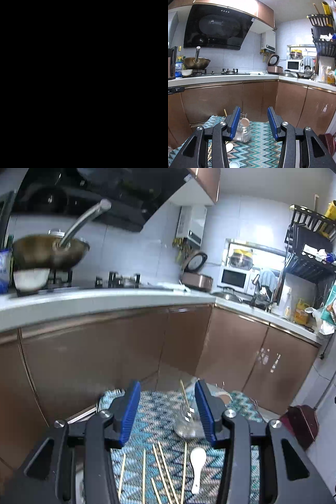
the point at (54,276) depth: 0.415 meters
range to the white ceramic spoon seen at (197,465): 0.300 meters
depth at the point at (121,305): 0.442 meters
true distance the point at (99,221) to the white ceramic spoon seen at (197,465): 1.199 meters
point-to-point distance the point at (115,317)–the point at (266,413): 1.330 meters
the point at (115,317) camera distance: 0.446 meters
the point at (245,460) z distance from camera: 0.044 meters
